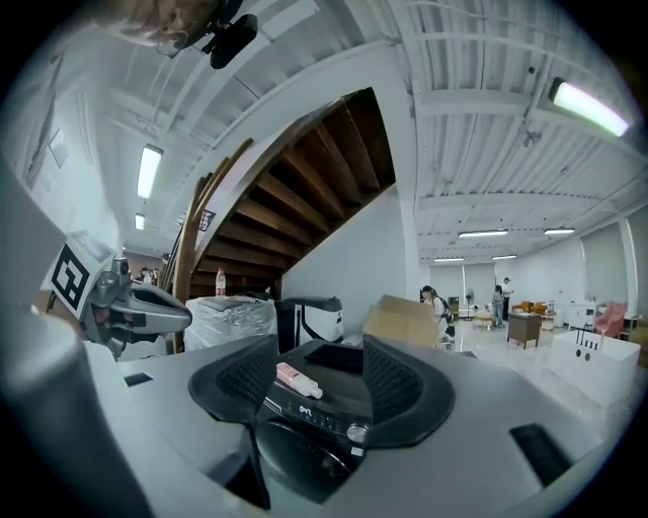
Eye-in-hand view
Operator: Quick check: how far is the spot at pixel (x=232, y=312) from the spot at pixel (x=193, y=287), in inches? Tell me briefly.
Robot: Between the spot at pixel (x=232, y=312) and the spot at pixel (x=193, y=287), the distance is 44.1 inches.
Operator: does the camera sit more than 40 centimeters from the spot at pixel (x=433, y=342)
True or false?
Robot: true
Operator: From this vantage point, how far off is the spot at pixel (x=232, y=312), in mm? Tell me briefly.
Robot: The spot at pixel (x=232, y=312) is at a depth of 800 millimeters.
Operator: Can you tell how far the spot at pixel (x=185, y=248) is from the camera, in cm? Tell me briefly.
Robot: Looking through the camera, the spot at pixel (x=185, y=248) is about 122.4 centimeters away.
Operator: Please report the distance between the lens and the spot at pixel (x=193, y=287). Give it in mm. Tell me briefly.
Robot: The camera sees the spot at pixel (x=193, y=287) at a depth of 1422 millimeters.
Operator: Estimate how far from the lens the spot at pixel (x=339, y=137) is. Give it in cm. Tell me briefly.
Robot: The spot at pixel (x=339, y=137) appears at a camera distance of 101.7 centimeters.
